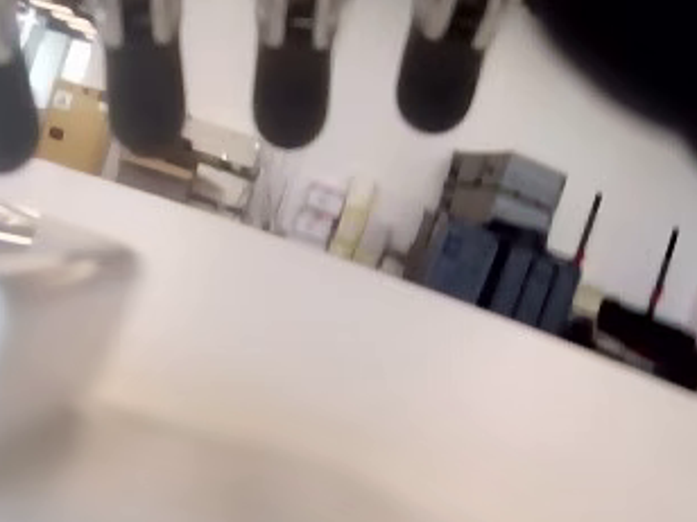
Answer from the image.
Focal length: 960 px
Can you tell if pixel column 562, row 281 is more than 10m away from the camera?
no

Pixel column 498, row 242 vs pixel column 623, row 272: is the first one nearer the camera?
yes

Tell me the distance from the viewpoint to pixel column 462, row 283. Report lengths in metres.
approximately 5.16m

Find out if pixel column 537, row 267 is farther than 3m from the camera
yes

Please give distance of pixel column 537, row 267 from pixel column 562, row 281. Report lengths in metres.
approximately 0.16m

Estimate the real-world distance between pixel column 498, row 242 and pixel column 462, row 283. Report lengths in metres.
approximately 0.30m

